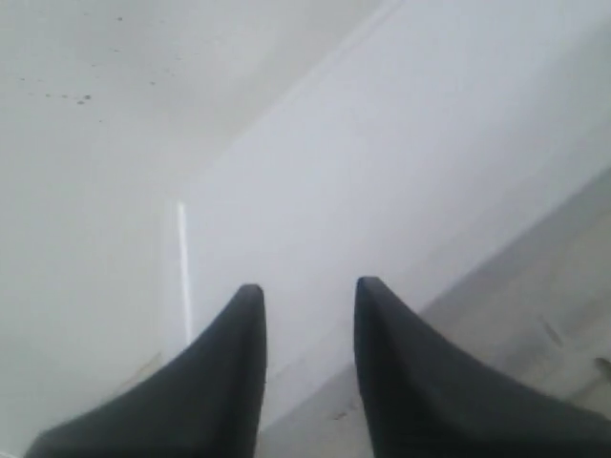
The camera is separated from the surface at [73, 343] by 66 centimeters.
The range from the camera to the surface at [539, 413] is 6 centimeters.
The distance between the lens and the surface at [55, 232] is 56 centimeters.
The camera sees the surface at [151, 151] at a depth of 53 centimeters.
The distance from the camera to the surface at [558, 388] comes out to 28 centimeters.
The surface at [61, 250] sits 58 centimeters from the camera.
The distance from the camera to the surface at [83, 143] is 51 centimeters.
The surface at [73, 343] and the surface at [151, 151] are 32 centimeters apart.
